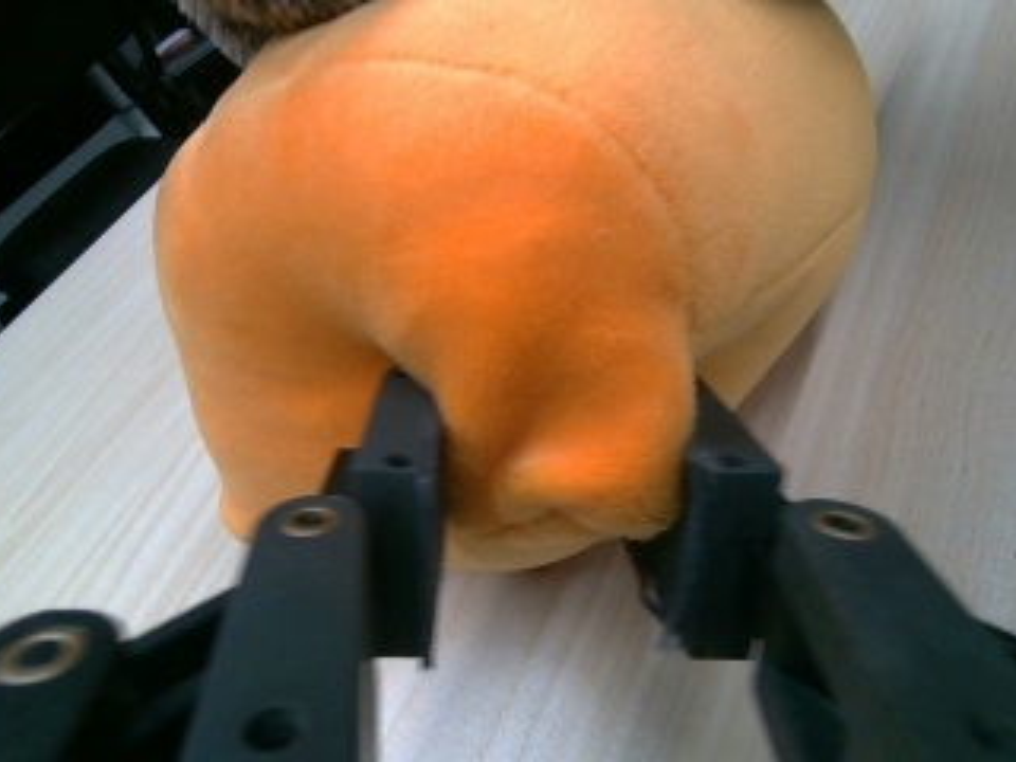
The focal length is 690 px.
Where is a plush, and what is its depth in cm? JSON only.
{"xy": [515, 198], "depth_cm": 8.6}
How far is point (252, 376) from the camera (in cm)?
10.0
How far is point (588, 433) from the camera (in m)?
0.080
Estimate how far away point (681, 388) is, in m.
0.079
